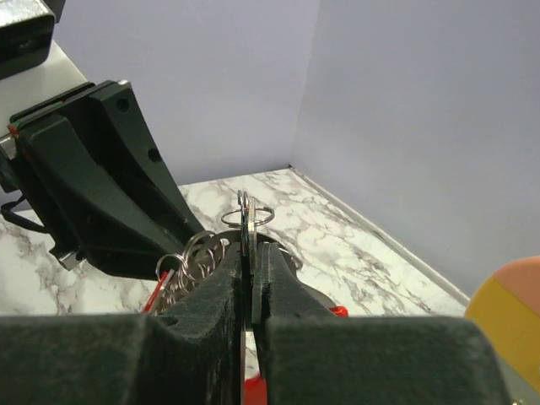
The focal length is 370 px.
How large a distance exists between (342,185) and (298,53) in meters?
0.35

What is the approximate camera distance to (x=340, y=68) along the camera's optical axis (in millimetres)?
849

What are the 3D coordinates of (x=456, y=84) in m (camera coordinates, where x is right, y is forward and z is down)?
(0.324, 0.629, -0.204)

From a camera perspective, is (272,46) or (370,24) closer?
(370,24)

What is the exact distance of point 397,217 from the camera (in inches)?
31.41

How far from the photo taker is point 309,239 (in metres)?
0.76

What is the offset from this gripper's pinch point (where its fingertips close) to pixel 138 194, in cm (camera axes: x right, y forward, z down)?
(-7.0, 6.4, -2.4)

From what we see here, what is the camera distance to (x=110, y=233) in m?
0.21

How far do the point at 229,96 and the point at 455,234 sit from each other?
57.0cm

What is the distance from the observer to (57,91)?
0.19 metres

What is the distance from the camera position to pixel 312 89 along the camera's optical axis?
94.0 cm

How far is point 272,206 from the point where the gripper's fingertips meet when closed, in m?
0.70

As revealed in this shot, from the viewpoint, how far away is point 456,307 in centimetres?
65.7

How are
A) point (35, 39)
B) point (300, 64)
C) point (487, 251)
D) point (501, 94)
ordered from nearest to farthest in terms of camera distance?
point (35, 39) → point (501, 94) → point (487, 251) → point (300, 64)

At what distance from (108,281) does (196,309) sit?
1.828 ft

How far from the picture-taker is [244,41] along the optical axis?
813 millimetres

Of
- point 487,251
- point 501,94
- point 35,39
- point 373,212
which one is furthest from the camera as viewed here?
point 373,212

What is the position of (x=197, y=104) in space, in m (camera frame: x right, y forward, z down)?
(-0.163, 0.829, -0.222)

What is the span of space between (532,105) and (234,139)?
62.4 cm

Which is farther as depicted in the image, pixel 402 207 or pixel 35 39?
pixel 402 207

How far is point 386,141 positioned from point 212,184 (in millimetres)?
411

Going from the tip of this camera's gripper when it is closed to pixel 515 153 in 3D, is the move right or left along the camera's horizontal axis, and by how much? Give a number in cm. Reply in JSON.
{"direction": "right", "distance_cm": 39.7}

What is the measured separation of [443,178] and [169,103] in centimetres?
57.9

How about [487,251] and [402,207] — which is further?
[402,207]

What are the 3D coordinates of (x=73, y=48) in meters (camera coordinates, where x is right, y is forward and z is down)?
(-0.345, 0.642, -0.271)

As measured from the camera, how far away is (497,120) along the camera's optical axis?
587 millimetres

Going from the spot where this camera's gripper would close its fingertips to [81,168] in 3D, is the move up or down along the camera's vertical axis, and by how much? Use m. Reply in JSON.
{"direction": "up", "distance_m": 0.036}
